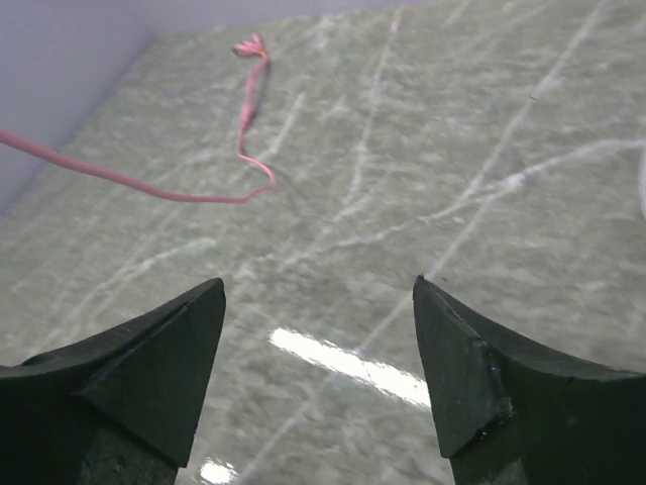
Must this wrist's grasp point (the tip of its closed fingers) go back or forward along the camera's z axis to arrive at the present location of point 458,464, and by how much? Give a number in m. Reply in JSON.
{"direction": "back", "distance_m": 0.048}

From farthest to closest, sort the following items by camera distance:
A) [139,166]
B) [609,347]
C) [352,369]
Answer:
[139,166] → [352,369] → [609,347]

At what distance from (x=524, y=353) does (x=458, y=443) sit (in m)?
0.036

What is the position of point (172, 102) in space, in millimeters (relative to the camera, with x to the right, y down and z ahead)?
(-251, -218, 626)

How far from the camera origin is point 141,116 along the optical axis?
0.639 meters

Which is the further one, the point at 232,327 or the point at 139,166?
the point at 139,166

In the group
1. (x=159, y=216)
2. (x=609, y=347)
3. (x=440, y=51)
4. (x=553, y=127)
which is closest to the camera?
(x=609, y=347)

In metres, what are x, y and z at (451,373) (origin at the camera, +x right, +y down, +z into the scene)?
(0.033, 0.036, 0.107)

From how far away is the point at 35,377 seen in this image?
0.197 ft

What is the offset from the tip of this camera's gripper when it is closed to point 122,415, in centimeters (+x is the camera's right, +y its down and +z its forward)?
(-3.7, 1.8, -6.8)

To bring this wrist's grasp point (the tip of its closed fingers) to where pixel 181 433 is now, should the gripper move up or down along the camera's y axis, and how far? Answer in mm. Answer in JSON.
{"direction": "down", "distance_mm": 36}

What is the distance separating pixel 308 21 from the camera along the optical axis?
596 mm

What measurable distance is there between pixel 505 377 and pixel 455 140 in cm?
33.0

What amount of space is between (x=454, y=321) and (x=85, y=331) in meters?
0.445

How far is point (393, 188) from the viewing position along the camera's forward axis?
0.369 meters

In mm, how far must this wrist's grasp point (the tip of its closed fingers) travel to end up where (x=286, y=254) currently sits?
229

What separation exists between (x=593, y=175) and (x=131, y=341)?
334mm

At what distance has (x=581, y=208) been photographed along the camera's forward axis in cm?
29.2

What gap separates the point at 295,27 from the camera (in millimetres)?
601

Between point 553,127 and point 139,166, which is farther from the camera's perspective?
point 139,166

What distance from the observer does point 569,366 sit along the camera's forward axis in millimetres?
72

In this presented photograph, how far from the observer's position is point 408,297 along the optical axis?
12.10 inches

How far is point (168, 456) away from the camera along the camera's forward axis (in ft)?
0.335

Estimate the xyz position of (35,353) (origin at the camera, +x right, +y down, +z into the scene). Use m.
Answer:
(-0.329, 0.126, 0.438)

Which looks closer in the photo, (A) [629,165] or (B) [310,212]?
(A) [629,165]

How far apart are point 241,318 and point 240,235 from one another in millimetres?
94

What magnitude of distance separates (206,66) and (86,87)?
258mm
